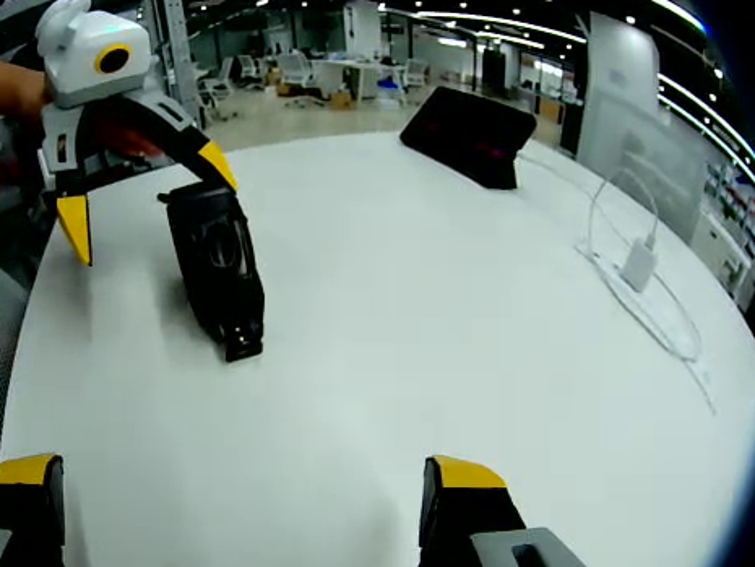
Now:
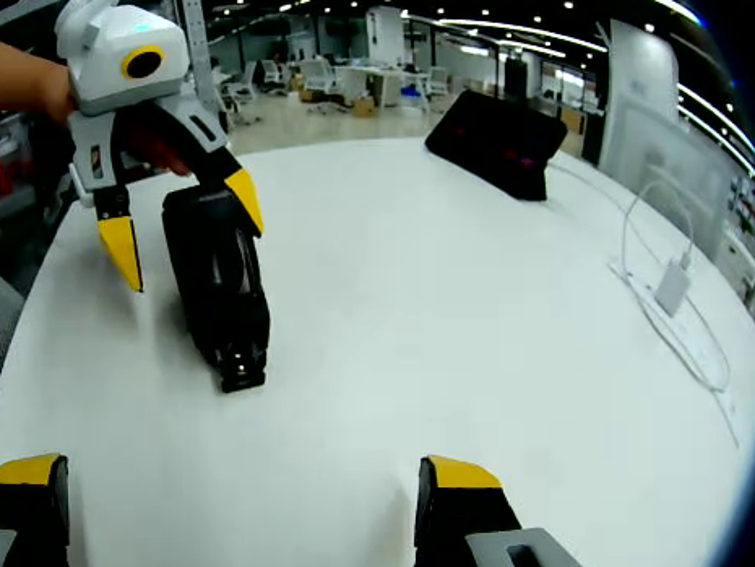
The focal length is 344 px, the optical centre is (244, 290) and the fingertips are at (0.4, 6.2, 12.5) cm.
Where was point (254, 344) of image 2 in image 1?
[251, 319]
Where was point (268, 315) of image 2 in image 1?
[262, 293]
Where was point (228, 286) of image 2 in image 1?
[228, 269]
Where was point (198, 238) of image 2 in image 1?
[203, 229]
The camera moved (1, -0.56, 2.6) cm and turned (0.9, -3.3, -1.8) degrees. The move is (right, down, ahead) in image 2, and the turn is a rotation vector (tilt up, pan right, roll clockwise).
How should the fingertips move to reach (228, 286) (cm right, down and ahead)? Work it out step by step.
Same point in image 1: (228, 269)
Lens distortion: small
Corrected for the turn = (228, 269) rotated by (-0.9, 3.3, 1.8) degrees = (248, 274)
Disparity in x = 248 - 228 = 20 px
Pixels from centre = 248 - 244 = 4 px
Depth = (focal length * move right - pixels from centre * move ahead) / disparity = (344 * 1 - 4 * 2.6) / 20 = (344 - 10.4) / 20 = 333.6 / 20 = 16.7 cm
Right of the camera = (x - centre x) * depth / focal length = (228 - 244) * 16.7 / 344 = -0.8 cm
Down from the camera = (y - centre y) * depth / focal length = (286 - 290) * 16.7 / 344 = -0.2 cm
From the fingertips = (right, down, depth) - fingertips = (-0.8, -0.2, 16.7) - (0.4, 6.2, 12.5) = (-1.2, -6.4, 4.2) cm
Would closing now pinch that exact spot? no
